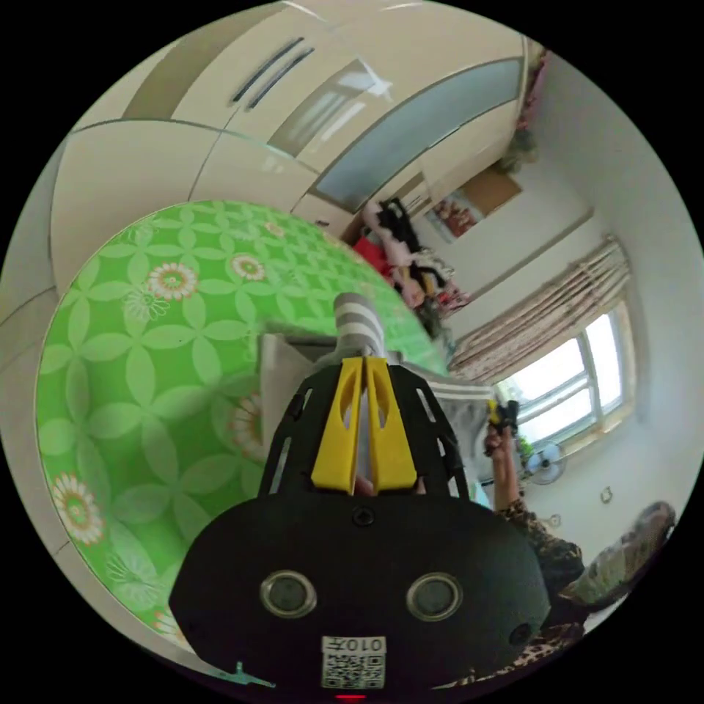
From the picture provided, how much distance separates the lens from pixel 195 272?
251 millimetres

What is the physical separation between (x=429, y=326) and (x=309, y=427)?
2.05 m

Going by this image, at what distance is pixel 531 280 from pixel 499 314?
555 mm

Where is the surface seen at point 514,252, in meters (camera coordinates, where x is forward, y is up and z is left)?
(1.683, 1.180, -1.747)

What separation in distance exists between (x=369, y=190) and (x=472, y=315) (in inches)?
68.17

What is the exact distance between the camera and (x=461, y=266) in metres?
2.03

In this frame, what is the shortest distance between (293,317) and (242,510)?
35.4 centimetres

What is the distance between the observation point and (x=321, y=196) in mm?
859

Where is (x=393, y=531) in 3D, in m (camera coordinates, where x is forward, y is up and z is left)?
(0.043, -0.045, -0.010)

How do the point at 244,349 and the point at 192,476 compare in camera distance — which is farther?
the point at 244,349

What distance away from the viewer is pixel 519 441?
7.469 feet

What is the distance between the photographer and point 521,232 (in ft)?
5.12

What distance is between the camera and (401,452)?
6.9 centimetres

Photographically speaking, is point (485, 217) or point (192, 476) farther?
point (485, 217)

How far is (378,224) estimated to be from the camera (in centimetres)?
113.8

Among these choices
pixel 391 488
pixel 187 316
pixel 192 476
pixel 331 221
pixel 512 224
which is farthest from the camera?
pixel 512 224

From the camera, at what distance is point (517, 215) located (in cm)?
150.2

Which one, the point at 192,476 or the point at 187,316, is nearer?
the point at 192,476

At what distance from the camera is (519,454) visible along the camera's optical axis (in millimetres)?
2210

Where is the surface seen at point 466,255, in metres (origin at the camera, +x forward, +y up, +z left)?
(1.958, 1.175, -1.253)

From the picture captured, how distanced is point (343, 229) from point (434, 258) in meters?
0.99

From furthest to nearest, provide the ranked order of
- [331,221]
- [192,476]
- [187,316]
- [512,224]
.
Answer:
[512,224] → [331,221] → [187,316] → [192,476]

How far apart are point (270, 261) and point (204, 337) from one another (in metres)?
0.25
